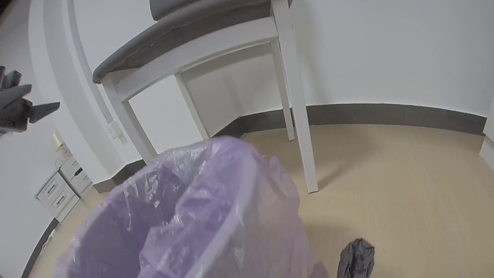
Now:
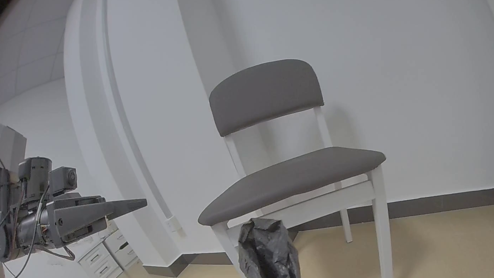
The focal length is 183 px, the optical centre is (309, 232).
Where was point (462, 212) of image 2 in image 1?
[428, 130]
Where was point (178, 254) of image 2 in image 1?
[122, 164]
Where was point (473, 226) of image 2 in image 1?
[438, 142]
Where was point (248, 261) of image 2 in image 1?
moved
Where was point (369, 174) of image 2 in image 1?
[271, 9]
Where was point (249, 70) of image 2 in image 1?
out of view
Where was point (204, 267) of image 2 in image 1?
hidden
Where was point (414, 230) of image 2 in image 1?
[367, 134]
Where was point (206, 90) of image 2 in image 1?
out of view
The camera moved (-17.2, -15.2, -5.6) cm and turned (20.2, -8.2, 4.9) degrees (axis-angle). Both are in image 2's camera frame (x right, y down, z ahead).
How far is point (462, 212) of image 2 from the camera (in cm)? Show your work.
Match in image 1: (428, 130)
Lens distortion: too large to triangulate
Depth by eye ≈ 73.4 cm
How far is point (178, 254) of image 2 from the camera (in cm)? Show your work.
Match in image 1: (122, 164)
Lens distortion: too large to triangulate
Depth by eye ≈ 108.5 cm
